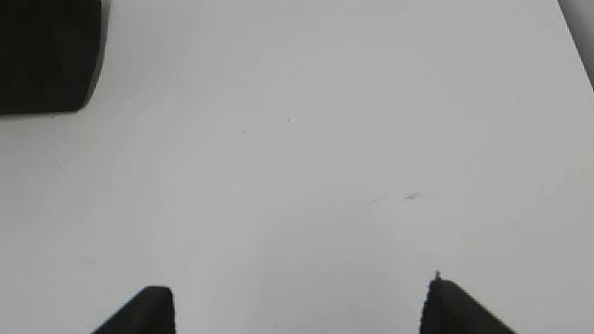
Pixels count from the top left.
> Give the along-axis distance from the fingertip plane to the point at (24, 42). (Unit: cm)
Roughly 30.9cm
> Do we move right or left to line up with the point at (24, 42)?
Left
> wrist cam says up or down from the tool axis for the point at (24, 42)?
Up
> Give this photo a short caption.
A mostly bare, scuffed pale surface
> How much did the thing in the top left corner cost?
The photo doesn't show what it cost.
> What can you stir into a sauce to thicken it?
Cornstarch mixed with cold water
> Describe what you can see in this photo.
Most of the view is a plain, pale grey or white surface with a few small dark specks and scuff marks. Part of a black object shows in the top left corner, and two dark tips, probably the gripper's fingers, poke in at the bottom edge.
